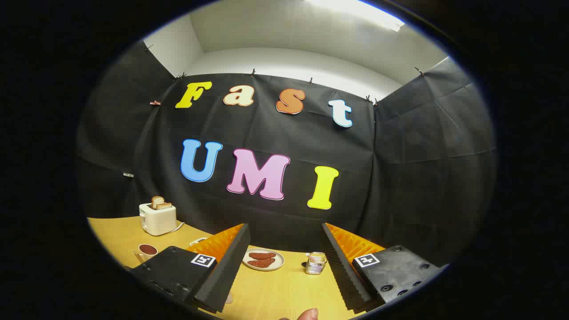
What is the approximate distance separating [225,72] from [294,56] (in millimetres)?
798

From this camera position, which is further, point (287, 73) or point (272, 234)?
point (287, 73)

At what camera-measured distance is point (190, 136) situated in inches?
33.30

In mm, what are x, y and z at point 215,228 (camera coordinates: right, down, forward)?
(-456, 445, 745)

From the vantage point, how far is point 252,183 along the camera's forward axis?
31.93 inches

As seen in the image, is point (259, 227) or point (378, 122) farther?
point (378, 122)

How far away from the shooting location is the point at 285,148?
34.33 inches

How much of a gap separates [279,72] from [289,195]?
123.2 centimetres

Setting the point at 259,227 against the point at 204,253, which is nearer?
the point at 204,253

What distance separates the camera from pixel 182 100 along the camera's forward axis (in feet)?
2.951

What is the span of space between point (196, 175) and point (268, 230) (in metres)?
0.599

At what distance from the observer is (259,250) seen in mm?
545

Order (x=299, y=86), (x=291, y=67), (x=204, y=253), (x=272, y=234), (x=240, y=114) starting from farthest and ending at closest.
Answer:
(x=291, y=67)
(x=299, y=86)
(x=240, y=114)
(x=272, y=234)
(x=204, y=253)

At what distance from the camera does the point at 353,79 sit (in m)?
1.186

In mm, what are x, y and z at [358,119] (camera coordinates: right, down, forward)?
(528, -403, 975)

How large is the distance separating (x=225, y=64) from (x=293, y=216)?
1.787 metres

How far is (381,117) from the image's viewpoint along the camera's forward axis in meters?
0.935

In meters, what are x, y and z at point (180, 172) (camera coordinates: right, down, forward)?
(-0.743, 0.054, 0.797)

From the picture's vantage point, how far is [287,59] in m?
1.177

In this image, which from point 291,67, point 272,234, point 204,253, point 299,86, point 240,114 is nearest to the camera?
point 204,253

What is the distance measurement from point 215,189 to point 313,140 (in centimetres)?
70.3

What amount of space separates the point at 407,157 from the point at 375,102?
0.776 m

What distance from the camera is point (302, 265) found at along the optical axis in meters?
0.516
